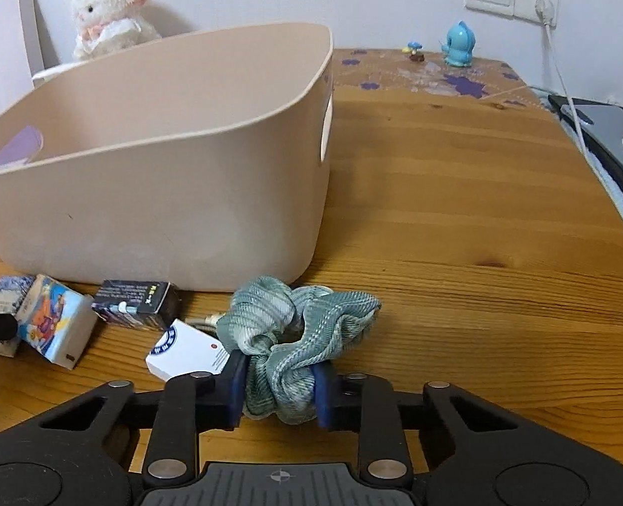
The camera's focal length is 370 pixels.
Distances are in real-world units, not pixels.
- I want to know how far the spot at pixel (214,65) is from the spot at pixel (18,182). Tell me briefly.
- Just about 20.6 centimetres.
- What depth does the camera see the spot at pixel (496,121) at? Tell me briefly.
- Somewhere near 36.6 centimetres.
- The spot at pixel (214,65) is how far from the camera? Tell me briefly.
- About 29.3 centimetres.
